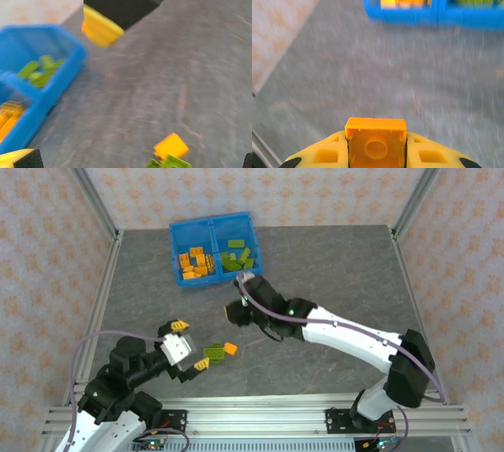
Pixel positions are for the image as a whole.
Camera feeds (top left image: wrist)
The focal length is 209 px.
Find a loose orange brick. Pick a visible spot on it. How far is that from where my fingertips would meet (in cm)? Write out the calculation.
Where the fingertips would meet: at (143, 159), depth ≈ 9.4 cm
Loose orange brick: at (171, 145), depth ≈ 29.9 cm
Ahead = object depth - fingertip depth = 29.9 - 9.4 = 20.5 cm
Right of the fingertips ≈ 4.3 cm
Down from the fingertips ≈ 5.6 cm
Straight-line distance = sqrt(ahead^2 + right^2 + down^2) = sqrt(20.5^2 + 4.3^2 + 5.6^2) = 21.7 cm
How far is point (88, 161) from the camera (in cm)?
33.9
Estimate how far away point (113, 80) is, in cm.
44.6
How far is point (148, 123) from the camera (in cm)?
35.3
